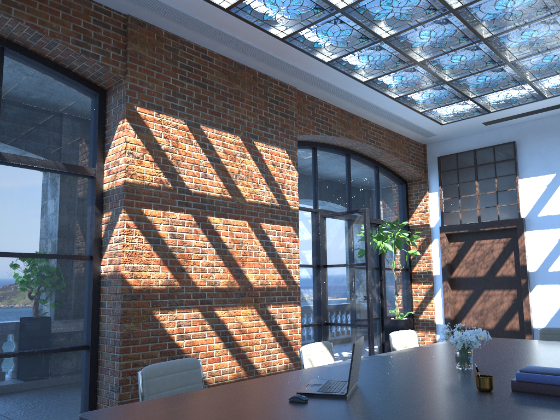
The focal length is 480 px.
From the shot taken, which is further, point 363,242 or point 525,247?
point 525,247

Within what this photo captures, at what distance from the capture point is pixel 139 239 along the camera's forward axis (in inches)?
177

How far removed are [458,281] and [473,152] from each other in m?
2.24

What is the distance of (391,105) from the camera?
23.1ft

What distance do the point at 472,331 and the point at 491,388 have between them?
74 centimetres

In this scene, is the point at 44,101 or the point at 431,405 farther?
the point at 44,101

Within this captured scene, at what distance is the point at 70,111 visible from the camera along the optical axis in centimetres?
462

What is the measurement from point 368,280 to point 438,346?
6.77 ft

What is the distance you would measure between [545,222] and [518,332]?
5.88 ft

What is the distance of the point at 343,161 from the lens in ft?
25.7

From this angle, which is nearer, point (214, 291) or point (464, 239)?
point (214, 291)

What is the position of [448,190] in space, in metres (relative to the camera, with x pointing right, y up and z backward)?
(2.99, 0.69, -8.61)

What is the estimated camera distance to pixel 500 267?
26.2 ft

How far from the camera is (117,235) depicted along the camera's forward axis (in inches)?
175

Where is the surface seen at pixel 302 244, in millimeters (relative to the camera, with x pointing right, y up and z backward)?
(324, -212, -6911)

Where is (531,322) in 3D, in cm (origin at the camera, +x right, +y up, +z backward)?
(388, -144, -748)

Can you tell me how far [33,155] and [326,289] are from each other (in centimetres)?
426

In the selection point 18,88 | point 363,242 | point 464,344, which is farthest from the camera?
point 363,242

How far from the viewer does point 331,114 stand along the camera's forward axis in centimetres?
695

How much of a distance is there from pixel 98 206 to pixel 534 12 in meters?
4.63

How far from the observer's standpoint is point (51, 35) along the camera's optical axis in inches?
161

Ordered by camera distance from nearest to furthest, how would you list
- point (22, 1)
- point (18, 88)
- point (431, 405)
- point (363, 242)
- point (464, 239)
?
point (431, 405)
point (22, 1)
point (18, 88)
point (363, 242)
point (464, 239)

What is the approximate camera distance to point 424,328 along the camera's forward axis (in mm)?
8698
